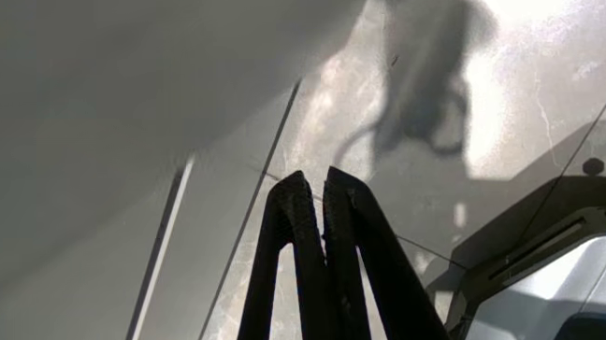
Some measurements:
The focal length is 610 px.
I want to know how far the spot at (454, 221) is from the camera. 933mm.
How far does the camera sit from the spot at (432, 88)? 876mm.
How much distance separates the camera from the spot at (440, 111)? 883mm.
Report the depth value at the spot at (84, 213). 355mm.
